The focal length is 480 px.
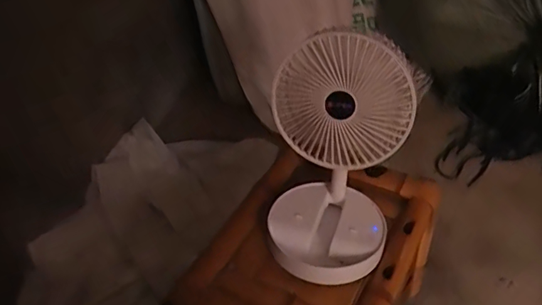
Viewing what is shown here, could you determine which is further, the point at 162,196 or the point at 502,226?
the point at 162,196

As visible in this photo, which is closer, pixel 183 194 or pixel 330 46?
pixel 330 46

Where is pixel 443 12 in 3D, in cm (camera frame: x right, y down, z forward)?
(39.5, -31.9, 110.1)

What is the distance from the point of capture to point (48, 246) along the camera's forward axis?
920mm

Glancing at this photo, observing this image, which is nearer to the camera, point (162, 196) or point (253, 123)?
point (162, 196)

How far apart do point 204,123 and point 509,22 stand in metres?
0.82

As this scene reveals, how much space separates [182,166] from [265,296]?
0.56m

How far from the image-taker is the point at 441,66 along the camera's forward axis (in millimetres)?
1348

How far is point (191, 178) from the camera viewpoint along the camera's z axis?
3.776ft

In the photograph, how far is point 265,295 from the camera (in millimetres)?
639

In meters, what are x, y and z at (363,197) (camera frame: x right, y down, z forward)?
(0.134, 0.066, 0.697)

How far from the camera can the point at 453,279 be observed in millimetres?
907

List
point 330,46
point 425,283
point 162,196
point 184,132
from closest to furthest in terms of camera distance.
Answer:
point 330,46 → point 425,283 → point 162,196 → point 184,132

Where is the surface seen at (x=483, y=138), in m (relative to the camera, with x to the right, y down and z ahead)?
(0.529, -0.035, 1.202)

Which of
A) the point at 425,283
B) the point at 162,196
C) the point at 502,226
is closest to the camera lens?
the point at 425,283

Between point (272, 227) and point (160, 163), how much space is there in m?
0.51

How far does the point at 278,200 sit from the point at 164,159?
1.568 feet

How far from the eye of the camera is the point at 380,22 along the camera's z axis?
1.30 m

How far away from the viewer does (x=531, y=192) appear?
1.04 metres

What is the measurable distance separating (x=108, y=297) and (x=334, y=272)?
1.468ft

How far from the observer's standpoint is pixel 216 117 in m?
1.41

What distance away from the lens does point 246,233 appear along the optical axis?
0.70 meters

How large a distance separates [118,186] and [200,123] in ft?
1.39
